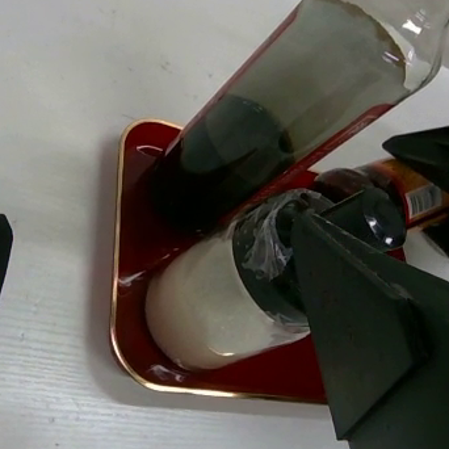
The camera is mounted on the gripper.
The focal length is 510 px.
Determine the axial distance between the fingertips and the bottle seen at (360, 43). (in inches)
3.4 in or so.

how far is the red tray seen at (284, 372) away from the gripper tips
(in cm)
20.9 cm away.

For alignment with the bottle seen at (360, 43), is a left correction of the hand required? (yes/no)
No

